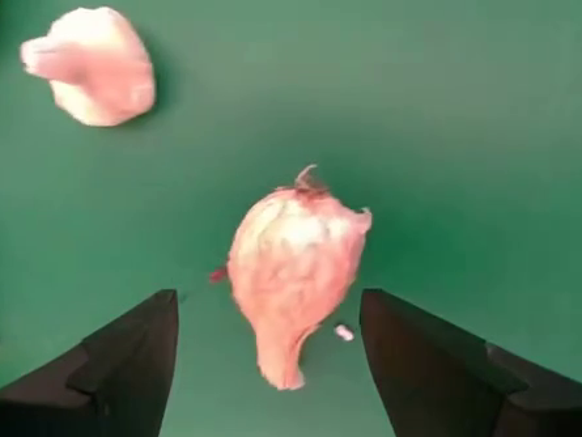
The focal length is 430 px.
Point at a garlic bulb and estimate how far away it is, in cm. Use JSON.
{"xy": [301, 234], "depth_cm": 10.8}
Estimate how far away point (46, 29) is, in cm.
14.1
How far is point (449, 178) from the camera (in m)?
0.126
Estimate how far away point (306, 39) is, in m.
0.127
